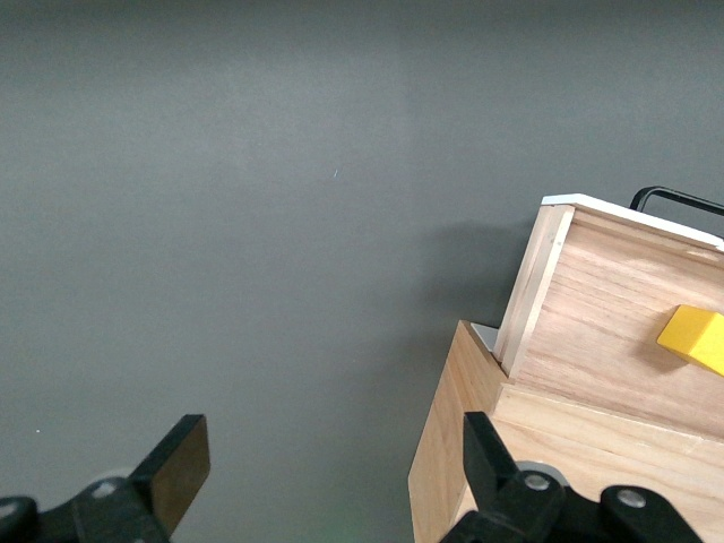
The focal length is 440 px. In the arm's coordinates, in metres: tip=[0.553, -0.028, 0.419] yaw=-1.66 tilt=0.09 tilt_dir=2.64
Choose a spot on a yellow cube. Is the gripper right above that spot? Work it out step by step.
Yellow cube: pixel (692, 334)
Where the gripper would land: (369, 267)
Error right in the image ≈ 0.322 m
Error up in the image ≈ -0.048 m
Image right, in the arm's axes = (cos(yaw), sin(yaw)) = (cos(-1.66), sin(-1.66)) = (-0.089, -0.996)
Image up, in the arm's axes = (-sin(yaw), cos(yaw)) = (0.996, -0.089)
Move = error right · image right + error up · image up = 0.322 · (-0.089, -0.996) + (-0.048) · (0.996, -0.089) = (-0.076, -0.316) m
Target = tip + move = (0.553, -0.028) + (-0.076, -0.316) = (0.477, -0.344) m
Distance to move = √((-0.076)² + (-0.316)²) = 0.325 m
Lined up (within 0.02 m)? 0.325 ≥ 0.02, so no
